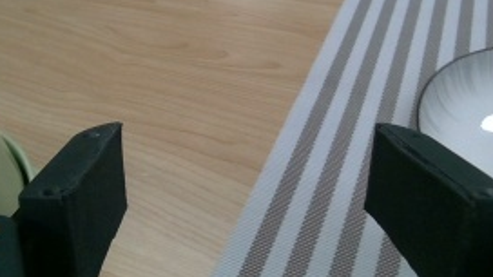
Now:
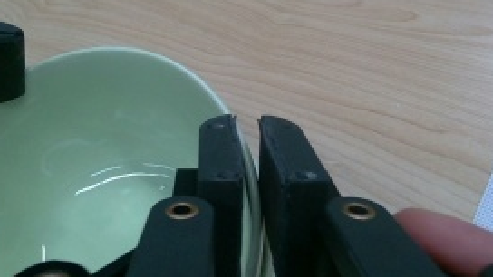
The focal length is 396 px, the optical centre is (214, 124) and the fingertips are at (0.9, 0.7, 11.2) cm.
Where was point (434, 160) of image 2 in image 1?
[223, 165]
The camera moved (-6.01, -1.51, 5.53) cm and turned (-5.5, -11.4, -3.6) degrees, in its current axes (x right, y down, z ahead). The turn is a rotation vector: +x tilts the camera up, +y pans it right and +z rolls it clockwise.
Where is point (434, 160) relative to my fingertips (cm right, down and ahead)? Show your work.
Match in image 1: (223, 165)
Lens distortion: small
With the camera's turn undone = (223, 165) rotated by (5.5, 11.4, 3.6) degrees = (302, 130)
Parallax in x = 302 - 434 = -132 px
Pixels from centre = 302 - 214 = 88 px
Depth = (focal length * move right - pixels from centre * move ahead) / parallax = (396 * (-6.01) - 88 * 5.53) / (-132) = (-2379.96 - 486.64) / (-132) = -2866.6 / (-132) = 21.7 cm
Right of the camera = (x - centre x) * depth / focal length = (434 - 214) * 21.7 / 396 = 12.1 cm
Down from the camera = (y - centre y) * depth / focal length = (160 - 124) * 21.7 / 396 = 2.0 cm
From the fingertips = (right, down, depth) - fingertips = (12.1, 2.0, 21.7) - (0.9, 0.7, 11.2) = (11.2, 1.3, 10.5) cm
Between the fingers? no
